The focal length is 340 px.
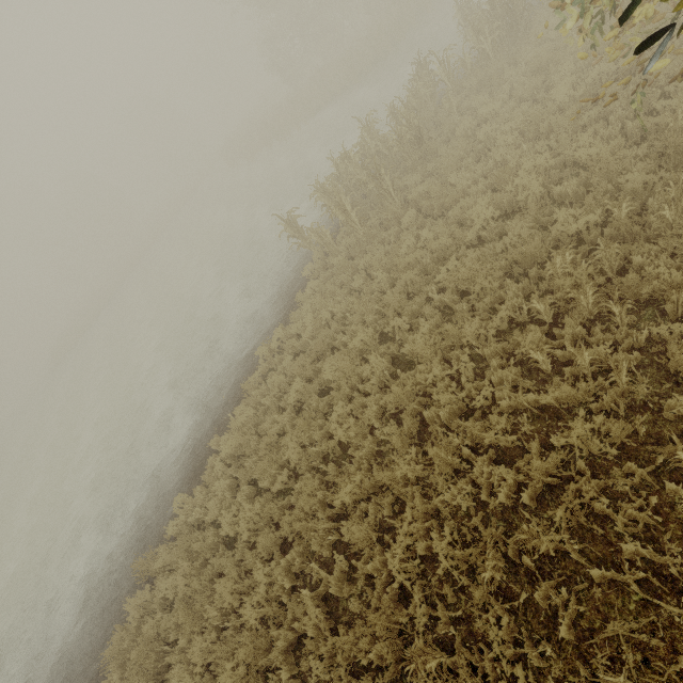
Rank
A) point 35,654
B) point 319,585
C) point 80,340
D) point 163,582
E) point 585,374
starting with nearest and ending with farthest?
point 585,374, point 319,585, point 163,582, point 35,654, point 80,340

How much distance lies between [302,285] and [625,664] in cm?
1101

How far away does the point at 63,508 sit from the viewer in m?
15.3

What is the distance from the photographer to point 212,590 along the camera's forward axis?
684cm

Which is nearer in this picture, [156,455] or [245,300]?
[156,455]

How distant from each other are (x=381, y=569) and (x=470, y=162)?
974 cm

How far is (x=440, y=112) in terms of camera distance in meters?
12.3

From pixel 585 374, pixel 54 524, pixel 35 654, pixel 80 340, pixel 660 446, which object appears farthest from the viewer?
pixel 80 340

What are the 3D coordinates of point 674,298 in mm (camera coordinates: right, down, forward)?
(4299, -557, 4402)

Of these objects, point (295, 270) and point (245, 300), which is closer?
point (295, 270)

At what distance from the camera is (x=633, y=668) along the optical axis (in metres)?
3.33

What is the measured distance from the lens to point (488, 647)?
159 inches

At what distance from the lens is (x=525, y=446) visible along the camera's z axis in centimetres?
496

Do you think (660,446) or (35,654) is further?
(35,654)

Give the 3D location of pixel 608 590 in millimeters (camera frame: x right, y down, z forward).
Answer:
(2900, 2704, 3705)

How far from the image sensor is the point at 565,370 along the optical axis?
5.04 m

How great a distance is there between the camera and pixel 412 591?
4.70m

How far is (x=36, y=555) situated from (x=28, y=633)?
164 inches

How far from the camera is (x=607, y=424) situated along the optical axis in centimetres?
412

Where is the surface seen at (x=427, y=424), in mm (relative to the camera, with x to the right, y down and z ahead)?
(1542, 1484, 6129)

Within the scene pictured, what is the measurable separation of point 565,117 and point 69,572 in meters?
19.5
